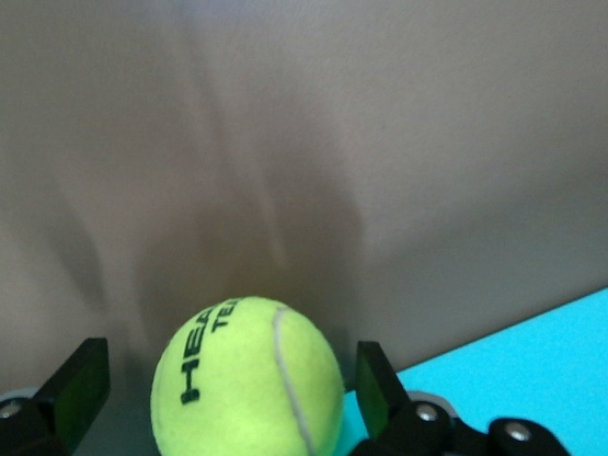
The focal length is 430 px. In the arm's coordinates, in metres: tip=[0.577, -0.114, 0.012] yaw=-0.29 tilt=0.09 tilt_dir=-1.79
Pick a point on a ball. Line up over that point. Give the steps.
Ball: at (248, 378)
Going straight down, the gripper lands at: (236, 351)
Gap right in the image ≈ 0.006 m
Gap up in the image ≈ 0.015 m (measured in the arm's xy plane; from this camera angle, the point appears below the landing spot)
Image right, in the arm's axes = (cos(yaw), sin(yaw)) = (cos(-0.29), sin(-0.29)) = (0.958, -0.286)
Image up, in the arm's axes = (-sin(yaw), cos(yaw)) = (0.286, 0.958)
Move = gap right * image right + gap up * image up = 0.006 * (0.958, -0.286) + 0.015 * (0.286, 0.958) = (0.010, 0.013) m
Goal = tip + move = (0.577, -0.114) + (0.010, 0.013) = (0.587, -0.101) m
Distance to move = sqrt(0.010^2 + 0.013^2) = 0.016 m
Lined up before the move (within 0.02 m)? 0.016 < 0.02, so yes
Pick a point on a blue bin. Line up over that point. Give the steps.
Blue bin: at (525, 371)
Going straight down, the gripper lands at: (236, 351)
Gap right in the image ≈ 0.113 m
Gap up in the image ≈ -0.009 m
Image right, in the arm's axes = (cos(yaw), sin(yaw)) = (cos(-0.29), sin(-0.29)) = (0.958, -0.286)
Image up, in the arm's axes = (-sin(yaw), cos(yaw)) = (0.286, 0.958)
Move = gap right * image right + gap up * image up = 0.113 * (0.958, -0.286) + (-0.009) * (0.286, 0.958) = (0.106, -0.041) m
Goal = tip + move = (0.577, -0.114) + (0.106, -0.041) = (0.683, -0.155) m
Distance to move = sqrt(0.106^2 + (-0.041)^2) = 0.114 m
Lined up before the move (within 0.02 m)? 0.114 >= 0.02, so no
